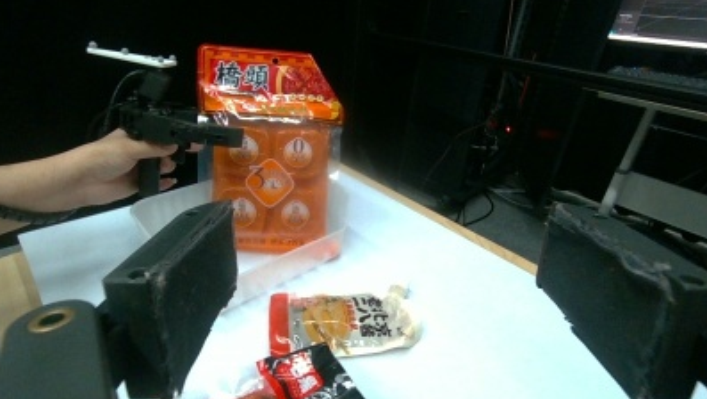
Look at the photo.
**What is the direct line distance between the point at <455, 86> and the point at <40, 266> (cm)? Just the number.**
151

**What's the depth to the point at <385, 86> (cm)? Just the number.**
169

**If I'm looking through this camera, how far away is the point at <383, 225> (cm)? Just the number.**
61

